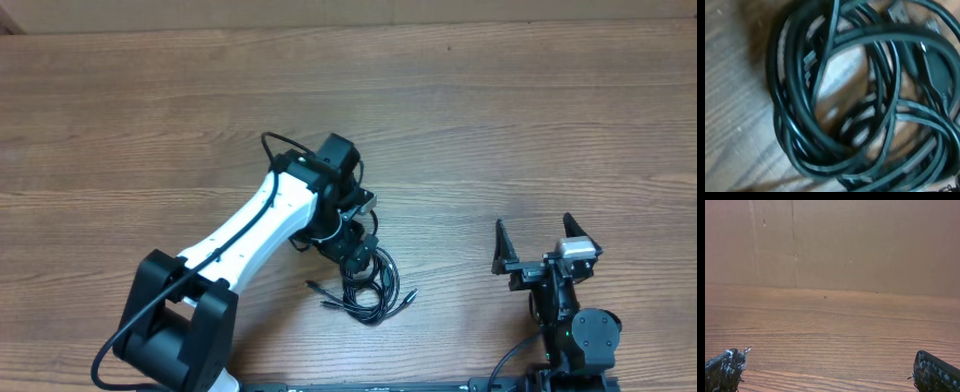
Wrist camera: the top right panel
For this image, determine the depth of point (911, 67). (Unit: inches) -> approx. 6.1 in
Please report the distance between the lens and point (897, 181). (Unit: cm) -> approx. 19.0 cm
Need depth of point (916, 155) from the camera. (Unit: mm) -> approx. 187 mm
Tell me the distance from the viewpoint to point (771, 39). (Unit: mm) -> approx. 129 mm
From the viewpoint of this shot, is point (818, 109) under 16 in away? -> yes
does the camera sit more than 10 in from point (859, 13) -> no
